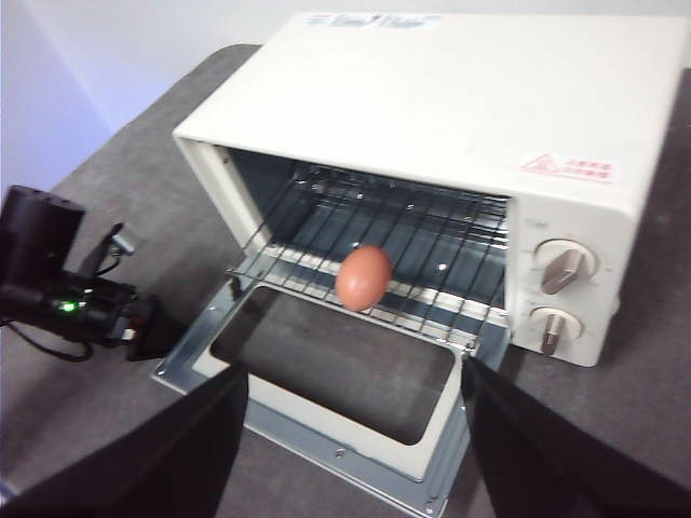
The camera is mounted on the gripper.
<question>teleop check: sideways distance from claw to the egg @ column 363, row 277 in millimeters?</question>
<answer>Right: 7 mm.</answer>
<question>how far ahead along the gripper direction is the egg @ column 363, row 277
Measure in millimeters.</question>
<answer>271 mm.</answer>
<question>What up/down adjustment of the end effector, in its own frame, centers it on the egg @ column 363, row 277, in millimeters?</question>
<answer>Down: 92 mm.</answer>
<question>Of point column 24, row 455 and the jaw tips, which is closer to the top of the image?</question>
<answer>The jaw tips.</answer>
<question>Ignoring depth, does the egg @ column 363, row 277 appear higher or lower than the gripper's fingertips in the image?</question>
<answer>Higher.</answer>
